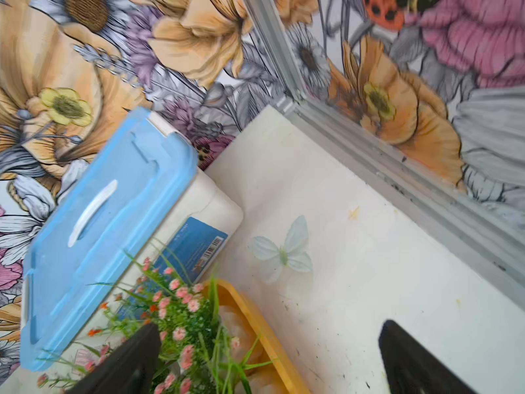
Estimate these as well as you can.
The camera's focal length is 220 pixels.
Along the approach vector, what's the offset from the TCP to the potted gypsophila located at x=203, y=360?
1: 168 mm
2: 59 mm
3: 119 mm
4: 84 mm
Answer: 2: 59 mm
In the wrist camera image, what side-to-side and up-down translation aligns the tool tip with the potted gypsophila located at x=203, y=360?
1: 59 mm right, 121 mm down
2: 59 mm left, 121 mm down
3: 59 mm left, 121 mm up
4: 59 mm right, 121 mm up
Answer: 2: 59 mm left, 121 mm down
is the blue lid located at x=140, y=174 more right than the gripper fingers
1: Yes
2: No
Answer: 2: No
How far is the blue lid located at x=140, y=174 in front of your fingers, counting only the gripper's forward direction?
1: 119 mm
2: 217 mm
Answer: 2: 217 mm
